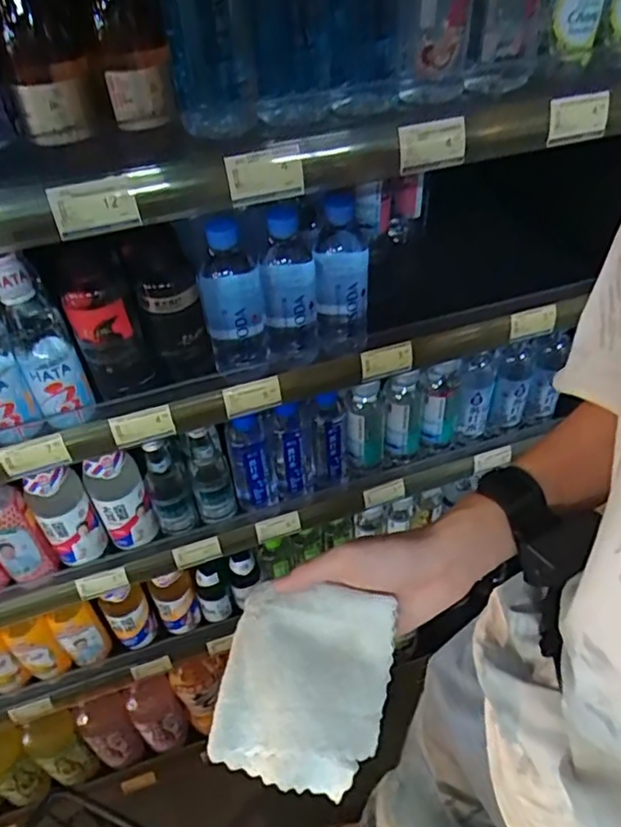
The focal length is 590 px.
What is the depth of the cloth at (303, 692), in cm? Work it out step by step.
Endpoints: (325, 584), (283, 792)
True size ≈ 15.3 cm
Apparent size = √((325 − 283)² + (792 − 584)²) = 212 px
Depth = focal length × true size ÷ apparent size = 590 × 15.3 ÷ 212 = 42.6 cm
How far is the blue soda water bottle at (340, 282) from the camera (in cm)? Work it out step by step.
Endpoints: (340, 192), (340, 353)
True size ≈ 17.9 cm
Apparent size = 353 − 192 = 161 px
Depth = focal length × true size ÷ apparent size = 590 × 17.9 ÷ 161 = 65.6 cm
